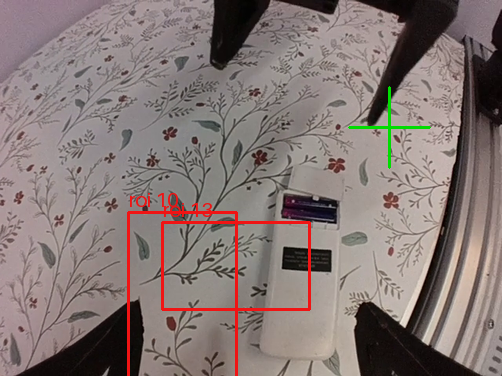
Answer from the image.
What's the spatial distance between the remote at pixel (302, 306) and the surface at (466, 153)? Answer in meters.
They're about 0.276 meters apart.
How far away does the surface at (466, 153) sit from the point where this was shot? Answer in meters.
It's roughly 0.255 meters from the lens.
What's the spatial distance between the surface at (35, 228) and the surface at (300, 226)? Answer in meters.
It comes to 0.259 meters.
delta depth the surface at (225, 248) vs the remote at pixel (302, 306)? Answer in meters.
Just about 0.038 meters.
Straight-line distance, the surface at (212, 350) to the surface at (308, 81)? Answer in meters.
Around 0.294 meters, point to point.
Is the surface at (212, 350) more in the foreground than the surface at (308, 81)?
Yes.
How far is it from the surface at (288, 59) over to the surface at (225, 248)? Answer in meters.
roughly 0.252 meters
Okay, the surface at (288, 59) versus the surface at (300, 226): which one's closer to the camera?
The closer one is the surface at (300, 226).
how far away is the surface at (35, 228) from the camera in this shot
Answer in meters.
The surface at (35, 228) sits about 0.212 meters away.
